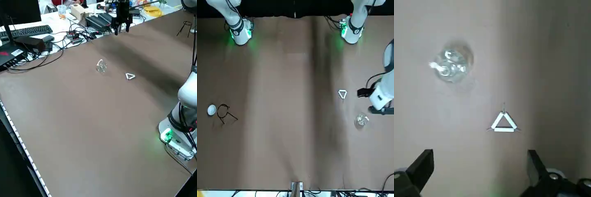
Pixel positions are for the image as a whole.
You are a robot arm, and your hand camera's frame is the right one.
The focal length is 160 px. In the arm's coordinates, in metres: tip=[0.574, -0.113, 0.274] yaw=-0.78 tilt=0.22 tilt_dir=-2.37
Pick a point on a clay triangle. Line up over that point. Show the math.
Clay triangle: pixel (504, 130)
Going straight down, the gripper lands at: (488, 84)
Gap right in the image: about 0.044 m
Gap up in the image: about -0.140 m
Image right, in the arm's axes = (cos(yaw), sin(yaw)) = (cos(-0.78), sin(-0.78)) = (0.711, -0.703)
Image up, in the arm's axes = (-sin(yaw), cos(yaw)) = (0.703, 0.711)
Move = gap right * image right + gap up * image up = 0.044 * (0.711, -0.703) + (-0.140) * (0.703, 0.711) = (-0.067, -0.130) m
New position = tip + move = (0.574, -0.113) + (-0.067, -0.130) = (0.507, -0.243) m
Length of the move = sqrt((-0.067)^2 + (-0.130)^2) = 0.146 m
Already lined up (within 0.02 m)? 0.146 >= 0.02, so no
